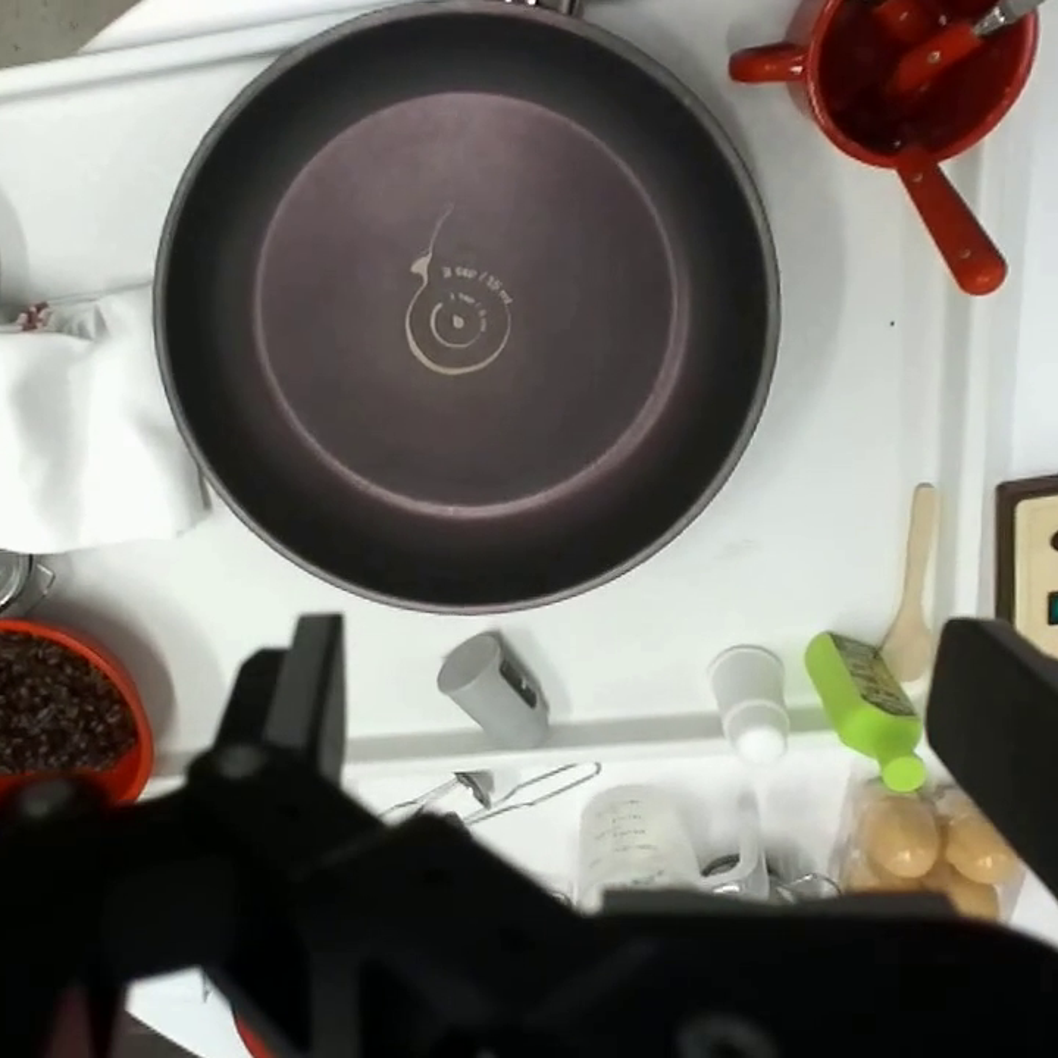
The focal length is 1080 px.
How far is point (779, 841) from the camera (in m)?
0.72
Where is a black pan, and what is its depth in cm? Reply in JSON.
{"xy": [465, 294], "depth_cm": 58.3}
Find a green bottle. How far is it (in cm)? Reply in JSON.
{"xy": [861, 697], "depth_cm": 57.4}
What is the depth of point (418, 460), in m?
0.62
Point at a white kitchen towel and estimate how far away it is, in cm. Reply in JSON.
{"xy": [62, 426], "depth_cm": 59.8}
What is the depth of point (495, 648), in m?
0.65
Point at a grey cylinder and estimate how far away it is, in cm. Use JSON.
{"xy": [497, 691], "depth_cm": 64.3}
